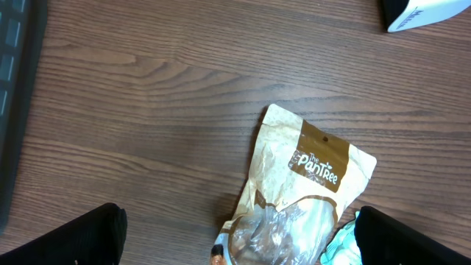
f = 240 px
(1) How should I move, left or right, to get my gripper in line with the brown snack bag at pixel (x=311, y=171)?
a: right b: left
Solution: a
(2) If the end effector travels 30 cm straight along where it's pointed, does it stop short of the brown snack bag?
a: No b: Yes
Solution: a
